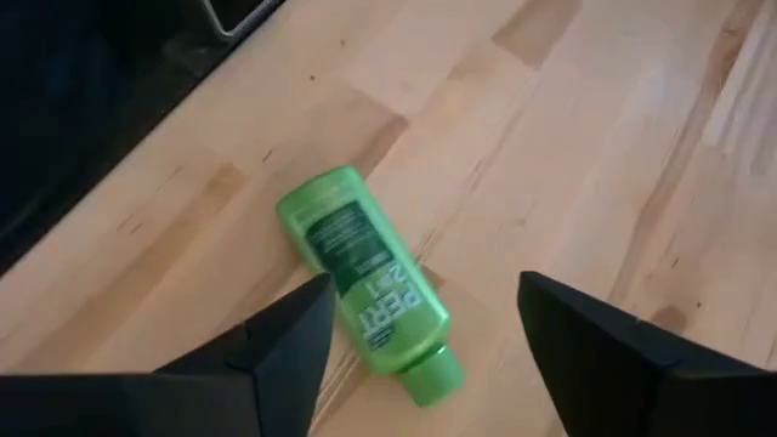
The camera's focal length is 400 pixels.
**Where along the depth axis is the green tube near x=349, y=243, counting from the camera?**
0.152 m.

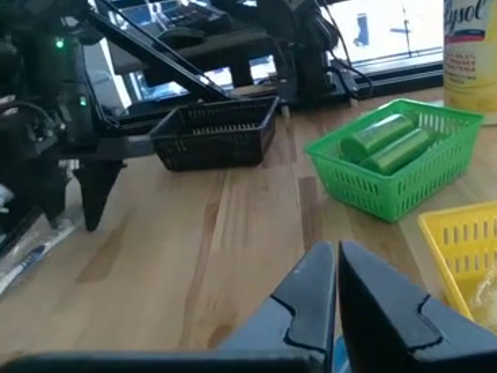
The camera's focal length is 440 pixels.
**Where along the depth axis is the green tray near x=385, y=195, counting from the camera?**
0.377 m.

